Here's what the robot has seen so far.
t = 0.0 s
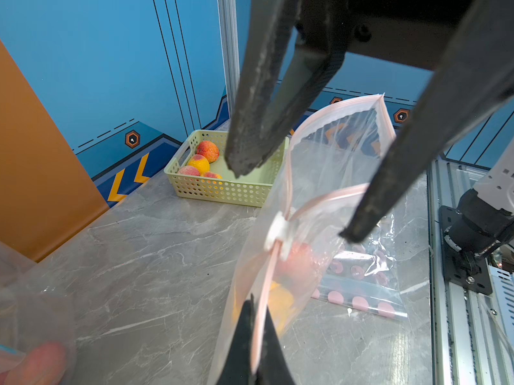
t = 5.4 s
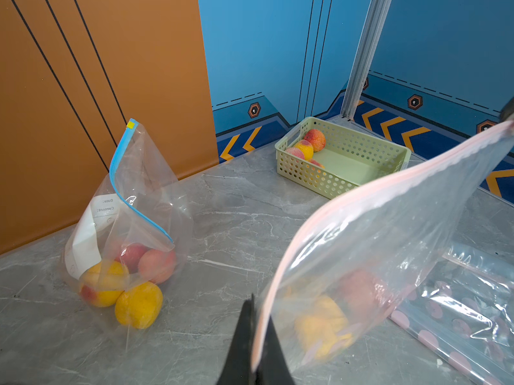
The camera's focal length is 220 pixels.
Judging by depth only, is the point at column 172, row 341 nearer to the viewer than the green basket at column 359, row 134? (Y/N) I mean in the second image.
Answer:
Y.
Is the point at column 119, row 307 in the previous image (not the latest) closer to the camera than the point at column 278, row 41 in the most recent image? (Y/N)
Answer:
Y.
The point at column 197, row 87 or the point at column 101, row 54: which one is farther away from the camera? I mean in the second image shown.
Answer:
The point at column 197, row 87.
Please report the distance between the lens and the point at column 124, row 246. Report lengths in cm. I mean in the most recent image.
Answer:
26.4 cm.
